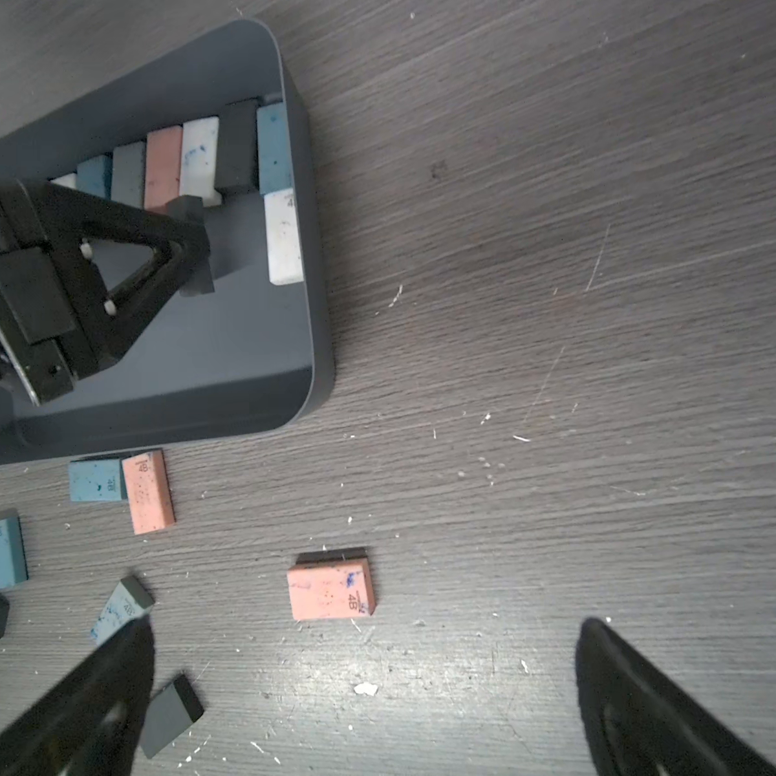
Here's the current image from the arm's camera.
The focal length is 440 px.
Which side would I find the blue eraser at x=3, y=537 on relative to my fingers, left or right? Format: JSON -> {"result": "left"}
Which side would I find the pink eraser at x=331, y=588 on relative to my fingers, left or right? Format: JSON -> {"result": "left"}
Which side would I find the white eraser at x=279, y=203 on relative to my fingers, left or right? Format: JSON -> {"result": "left"}
Depth reading at the blue eraser at x=3, y=537 (centimetres)? Format: JSON -> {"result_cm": 31.7}
